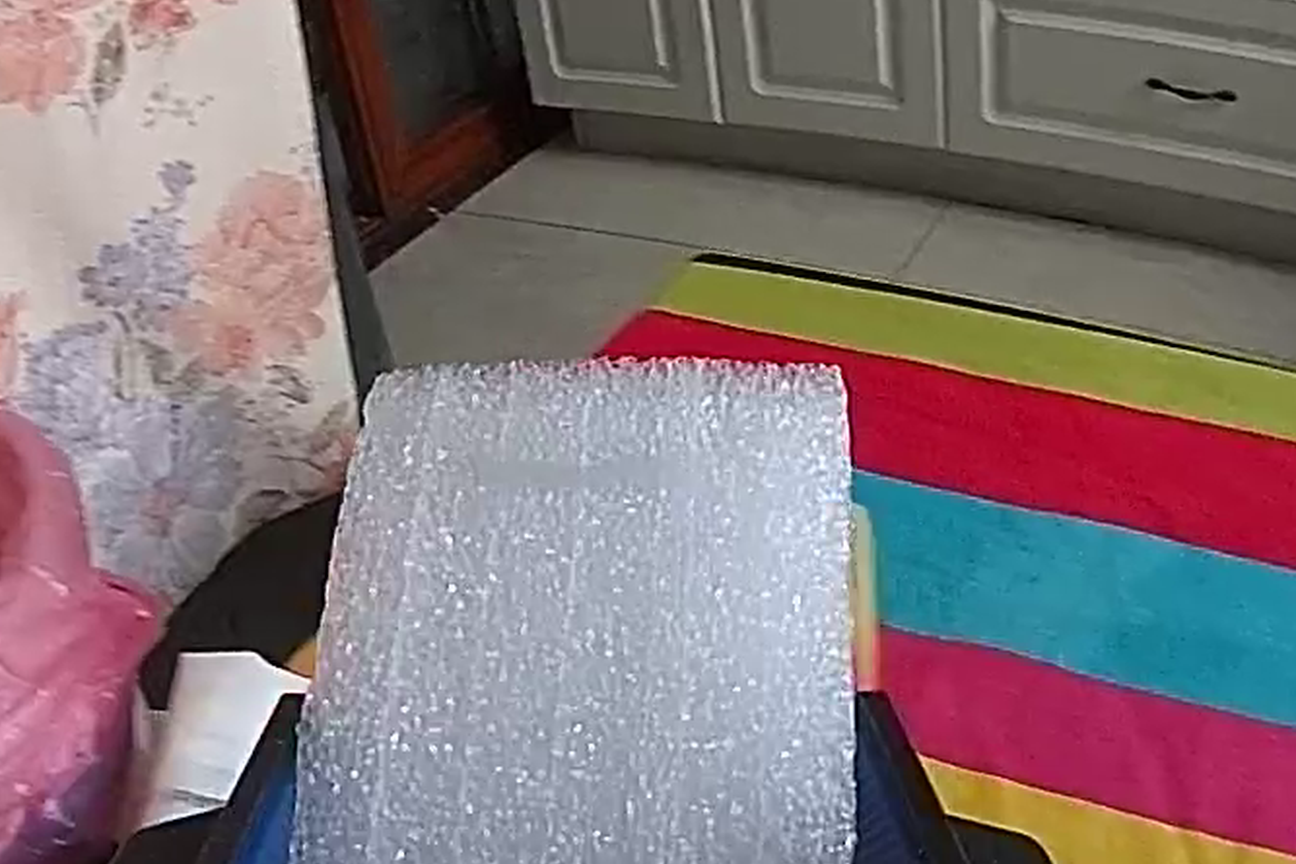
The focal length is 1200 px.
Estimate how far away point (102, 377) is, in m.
0.623
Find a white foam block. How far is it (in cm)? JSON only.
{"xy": [581, 707], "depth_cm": 10.5}
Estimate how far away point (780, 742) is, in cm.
10.0
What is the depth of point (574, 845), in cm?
9.8
